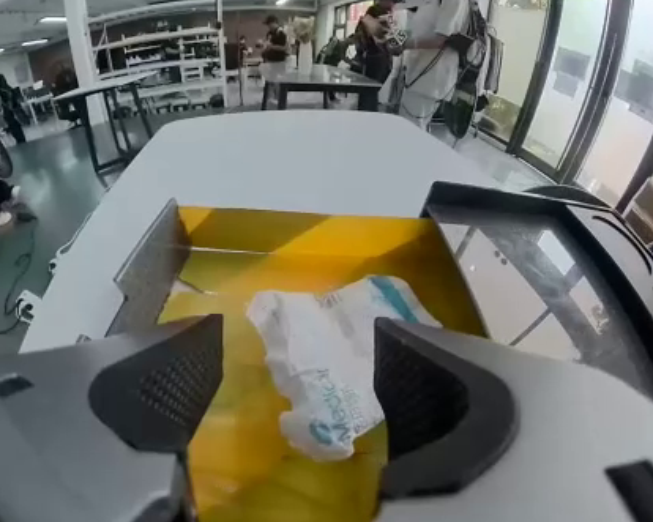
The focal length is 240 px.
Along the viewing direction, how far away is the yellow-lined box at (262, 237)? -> Around 0.182 m
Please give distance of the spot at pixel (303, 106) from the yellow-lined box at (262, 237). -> Around 3.713 m
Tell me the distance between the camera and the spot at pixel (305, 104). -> Around 3.158 m
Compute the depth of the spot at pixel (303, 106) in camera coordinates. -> Around 3.091 m
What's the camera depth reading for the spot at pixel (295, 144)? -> Around 0.369 m
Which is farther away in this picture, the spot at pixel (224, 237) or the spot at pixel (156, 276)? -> The spot at pixel (224, 237)
